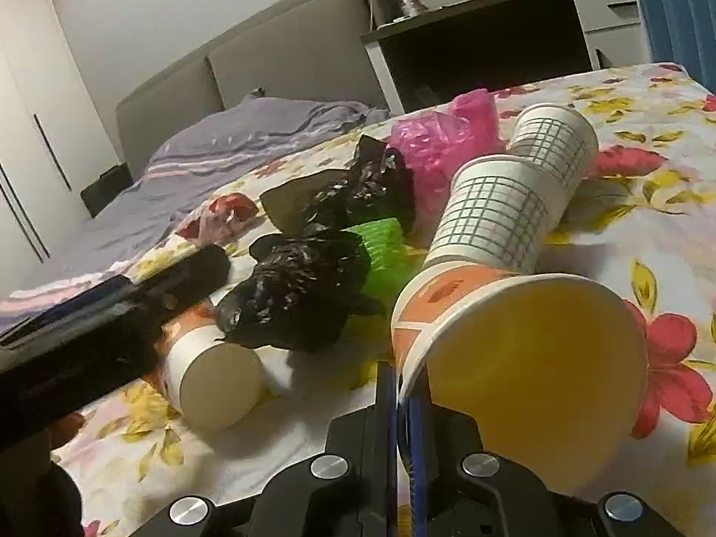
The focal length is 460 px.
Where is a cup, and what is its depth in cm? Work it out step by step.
Location: (503, 208)
Edge pixels: (448, 203), (545, 236)
Apparent size = √((545 − 448)² + (236 − 203)²) = 102 px
Actual size ≈ 5.5 cm
Distance = focal length × actual size / apparent size = 460 × 5.5 / 102 = 24.8 cm
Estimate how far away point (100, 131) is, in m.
2.596
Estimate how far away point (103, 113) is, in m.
2.536
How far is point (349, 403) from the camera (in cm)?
22.1
